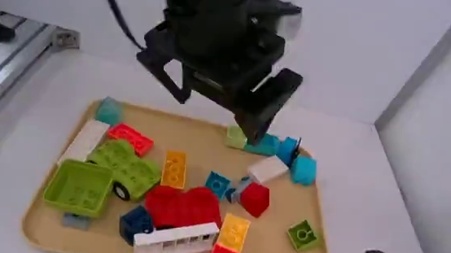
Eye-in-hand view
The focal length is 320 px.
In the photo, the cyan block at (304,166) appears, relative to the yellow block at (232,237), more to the right.
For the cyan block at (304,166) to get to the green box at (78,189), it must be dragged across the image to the left.
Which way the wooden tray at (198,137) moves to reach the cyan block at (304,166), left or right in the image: right.
